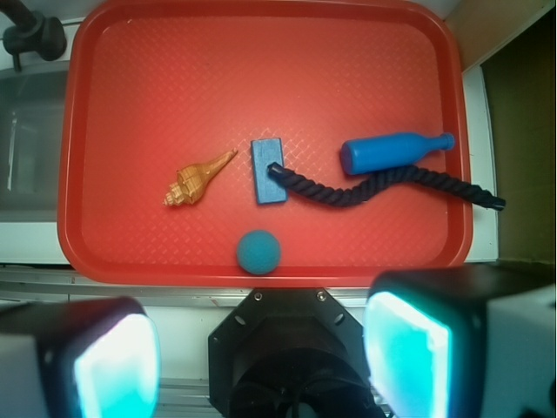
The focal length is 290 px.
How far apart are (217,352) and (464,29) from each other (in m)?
0.425

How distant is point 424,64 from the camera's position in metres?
0.303

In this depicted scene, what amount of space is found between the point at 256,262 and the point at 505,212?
0.278 meters

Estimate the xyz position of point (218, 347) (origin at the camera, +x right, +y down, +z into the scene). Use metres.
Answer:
(-0.044, 0.126, 0.266)

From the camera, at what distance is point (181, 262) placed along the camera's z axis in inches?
11.20

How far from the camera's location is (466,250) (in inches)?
11.05

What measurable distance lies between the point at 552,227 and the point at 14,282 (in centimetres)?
54.6

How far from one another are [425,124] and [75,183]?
0.369m

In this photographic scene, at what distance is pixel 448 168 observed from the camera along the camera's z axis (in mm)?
295

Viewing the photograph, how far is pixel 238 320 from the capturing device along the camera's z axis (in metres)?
0.268

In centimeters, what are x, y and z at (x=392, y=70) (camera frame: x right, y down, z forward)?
(13.8, -15.4, 30.1)

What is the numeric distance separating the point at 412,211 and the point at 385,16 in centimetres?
21.7

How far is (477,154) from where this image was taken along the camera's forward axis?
0.992 ft

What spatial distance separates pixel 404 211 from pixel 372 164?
0.223 ft

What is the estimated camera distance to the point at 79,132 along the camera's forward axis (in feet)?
0.930

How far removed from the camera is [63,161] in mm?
275

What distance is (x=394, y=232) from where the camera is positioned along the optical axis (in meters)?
0.291

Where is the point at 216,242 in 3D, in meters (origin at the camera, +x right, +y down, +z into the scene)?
(-0.048, 0.029, 0.286)
